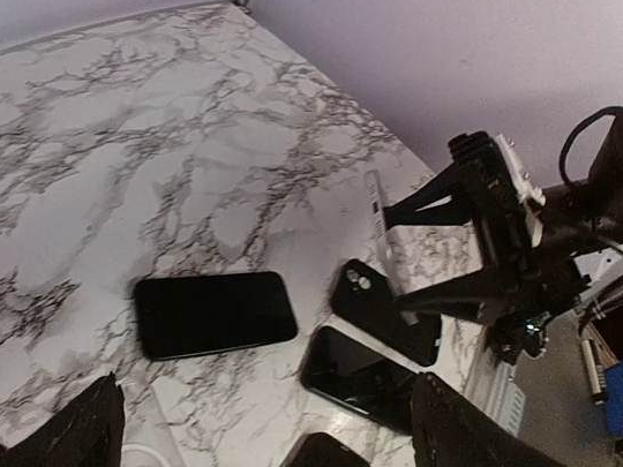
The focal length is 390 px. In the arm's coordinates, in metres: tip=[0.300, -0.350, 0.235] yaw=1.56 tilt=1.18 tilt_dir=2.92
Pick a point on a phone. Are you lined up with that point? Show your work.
Phone: pixel (190, 316)
Going straight down, the gripper lands at: (137, 439)
Error right in the picture ≈ 0.031 m
Error up in the picture ≈ 0.108 m
Picture right, in the arm's axes = (cos(yaw), sin(yaw)) = (cos(1.56), sin(1.56)) = (0.011, 1.000)
Picture up, in the arm's axes = (-sin(yaw), cos(yaw)) = (-1.000, 0.011)
Move = error right × picture right + error up × picture up = 0.031 × (0.011, 1.000) + 0.108 × (-1.000, 0.011) = (-0.108, 0.032) m
Target = tip + move = (0.300, -0.350) + (-0.108, 0.032) = (0.192, -0.318) m
Length of the move = √((-0.108)² + 0.032²) = 0.113 m
Lined up (within 0.02 m)? 0.113 ≥ 0.02, so no
